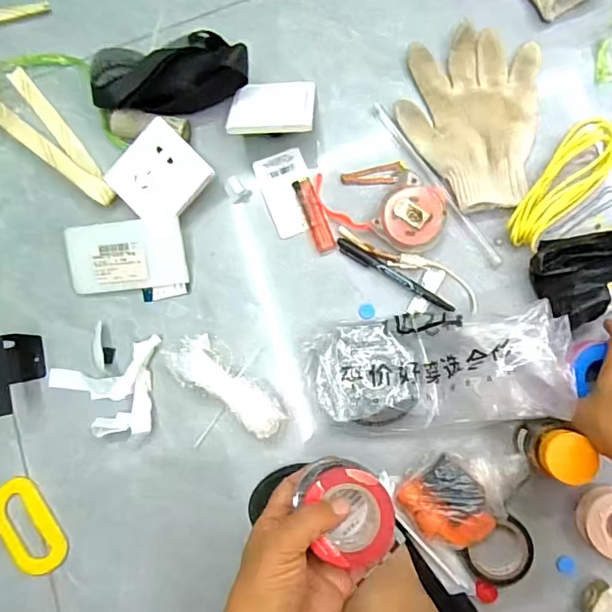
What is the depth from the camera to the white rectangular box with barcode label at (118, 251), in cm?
54.4
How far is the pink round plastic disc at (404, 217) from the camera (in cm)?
51.5
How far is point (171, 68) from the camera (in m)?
0.504
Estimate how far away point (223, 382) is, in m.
0.493
